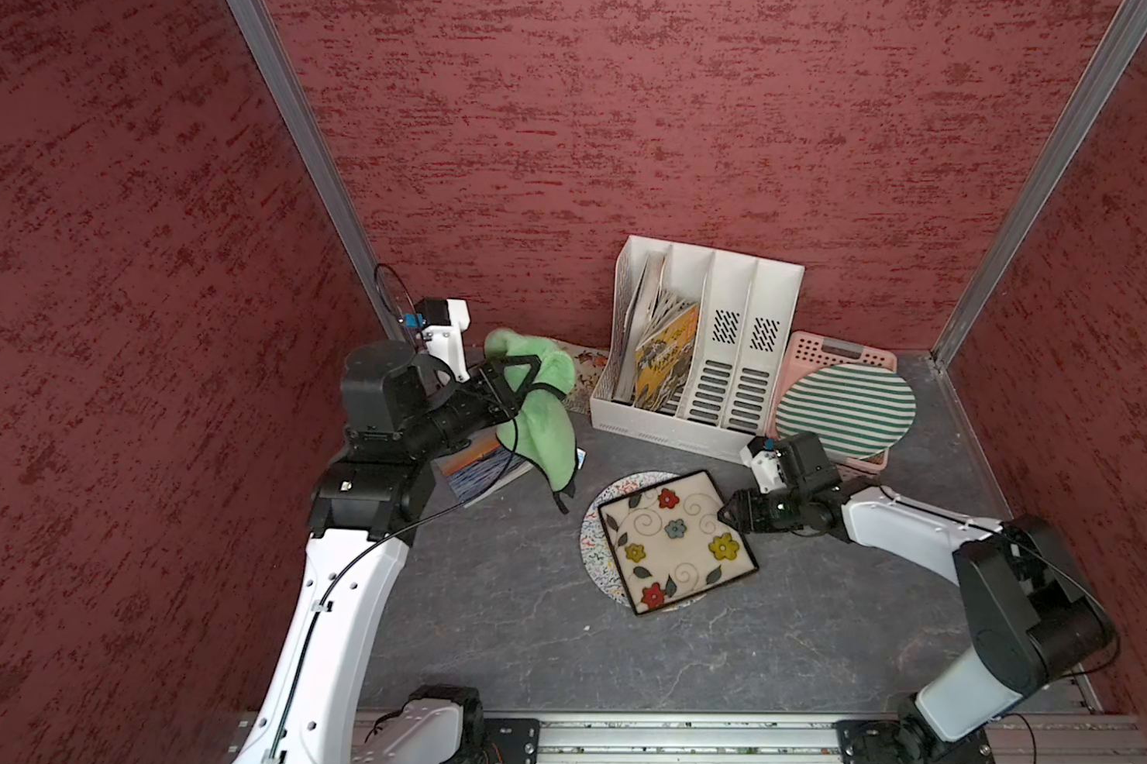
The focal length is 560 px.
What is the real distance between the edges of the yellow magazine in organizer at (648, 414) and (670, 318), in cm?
21.3
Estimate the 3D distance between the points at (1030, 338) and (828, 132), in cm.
51.7
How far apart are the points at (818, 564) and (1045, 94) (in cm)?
81.1
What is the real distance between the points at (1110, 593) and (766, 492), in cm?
51.7
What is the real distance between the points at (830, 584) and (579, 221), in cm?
76.4
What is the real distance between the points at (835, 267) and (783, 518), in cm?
55.6
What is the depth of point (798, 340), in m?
1.164
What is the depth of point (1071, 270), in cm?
89.9
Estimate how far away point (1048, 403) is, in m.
0.954
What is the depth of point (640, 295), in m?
0.980
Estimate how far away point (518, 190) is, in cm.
96.9
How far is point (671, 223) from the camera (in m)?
1.033
